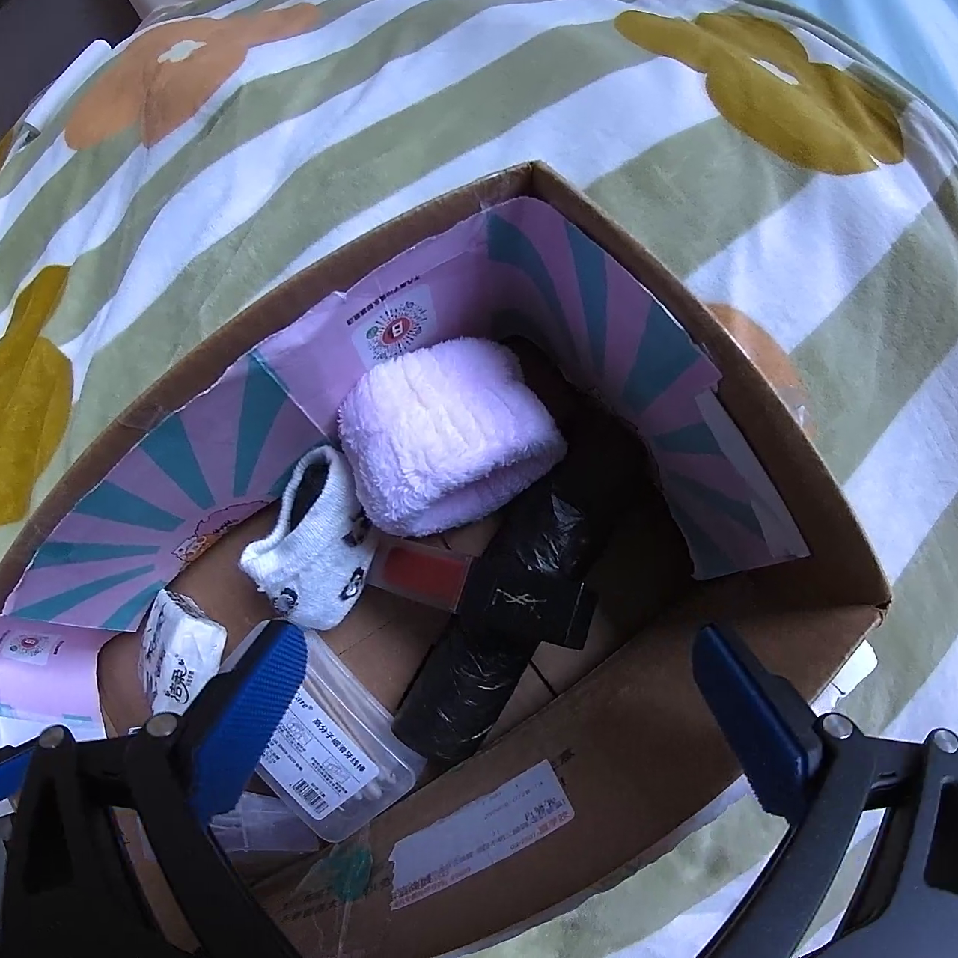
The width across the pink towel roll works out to six centimetres.
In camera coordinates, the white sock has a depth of fifteen centimetres.
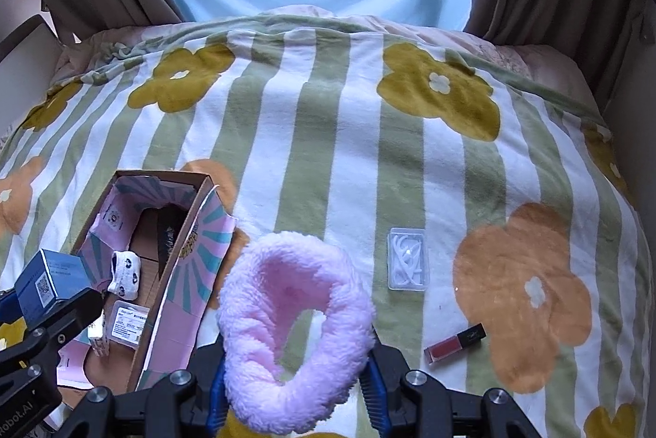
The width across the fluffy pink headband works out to five centimetres.
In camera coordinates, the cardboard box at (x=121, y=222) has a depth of thirty-eight centimetres.
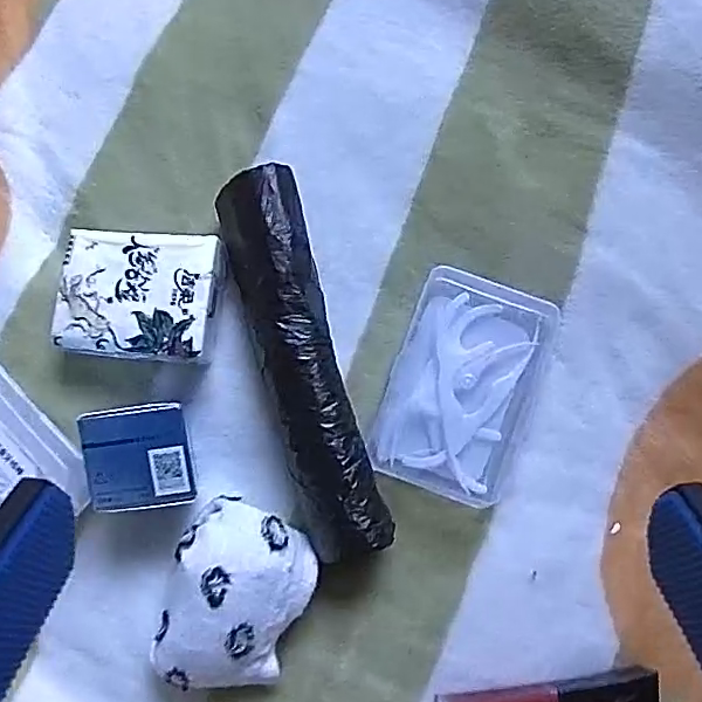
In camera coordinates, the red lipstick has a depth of twenty-one centimetres.
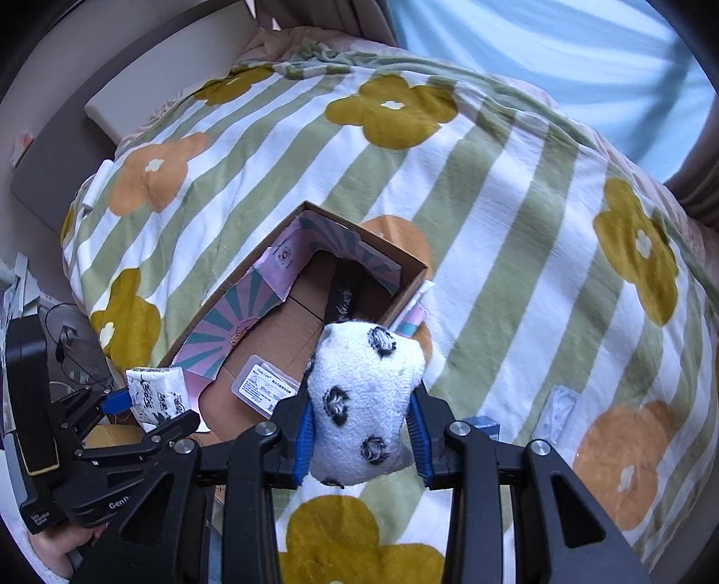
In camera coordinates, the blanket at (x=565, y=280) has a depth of thirty-one centimetres.
